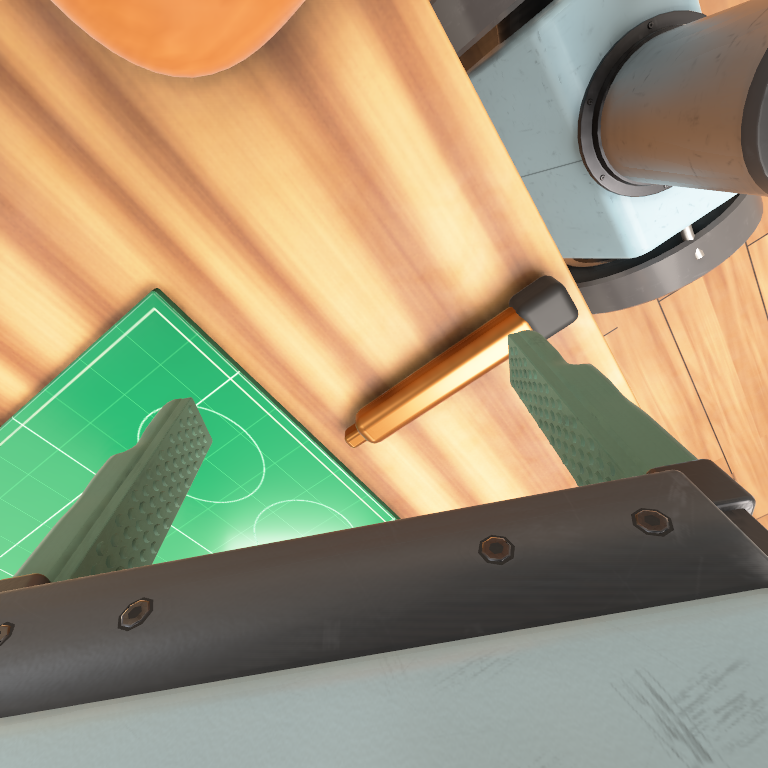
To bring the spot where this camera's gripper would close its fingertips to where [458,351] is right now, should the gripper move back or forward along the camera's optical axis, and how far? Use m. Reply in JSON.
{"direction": "forward", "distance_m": 0.103}

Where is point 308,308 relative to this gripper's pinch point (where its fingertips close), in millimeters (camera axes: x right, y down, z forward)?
(-34, -47, 103)

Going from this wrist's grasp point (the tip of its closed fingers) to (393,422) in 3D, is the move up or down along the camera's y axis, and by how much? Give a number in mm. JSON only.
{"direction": "down", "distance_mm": 22}

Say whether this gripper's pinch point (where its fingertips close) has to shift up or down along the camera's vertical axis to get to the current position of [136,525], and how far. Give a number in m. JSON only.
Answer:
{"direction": "down", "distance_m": 0.034}

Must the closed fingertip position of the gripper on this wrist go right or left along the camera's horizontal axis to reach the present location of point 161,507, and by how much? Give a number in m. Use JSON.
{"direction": "left", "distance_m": 0.051}

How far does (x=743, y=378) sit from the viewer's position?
3.927 ft

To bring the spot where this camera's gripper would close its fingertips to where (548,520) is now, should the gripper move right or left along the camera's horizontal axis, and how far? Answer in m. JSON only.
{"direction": "right", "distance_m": 0.034}

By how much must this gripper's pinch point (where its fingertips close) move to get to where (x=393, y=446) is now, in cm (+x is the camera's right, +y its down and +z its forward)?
(1.8, 4.3, 15.6)

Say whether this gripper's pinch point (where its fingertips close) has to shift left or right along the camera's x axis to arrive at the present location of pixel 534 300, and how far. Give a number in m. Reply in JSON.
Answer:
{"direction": "right", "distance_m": 0.095}

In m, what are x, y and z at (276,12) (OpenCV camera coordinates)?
(-0.042, -0.145, 0.167)

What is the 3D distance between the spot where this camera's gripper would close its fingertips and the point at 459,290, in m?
0.131

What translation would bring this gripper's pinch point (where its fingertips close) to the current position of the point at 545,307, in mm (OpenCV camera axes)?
(100, -45, 85)

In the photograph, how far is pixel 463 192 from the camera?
0.755 feet

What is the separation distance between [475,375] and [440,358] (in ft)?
0.077

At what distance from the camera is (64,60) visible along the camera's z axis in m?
0.192

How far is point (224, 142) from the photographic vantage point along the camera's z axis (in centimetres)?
21.2

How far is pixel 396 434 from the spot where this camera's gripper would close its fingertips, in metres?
0.156

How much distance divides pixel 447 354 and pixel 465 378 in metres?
0.018

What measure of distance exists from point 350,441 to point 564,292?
15.7 centimetres

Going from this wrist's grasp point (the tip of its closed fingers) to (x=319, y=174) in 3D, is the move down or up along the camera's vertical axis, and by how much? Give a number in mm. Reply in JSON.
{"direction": "up", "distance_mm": 110}
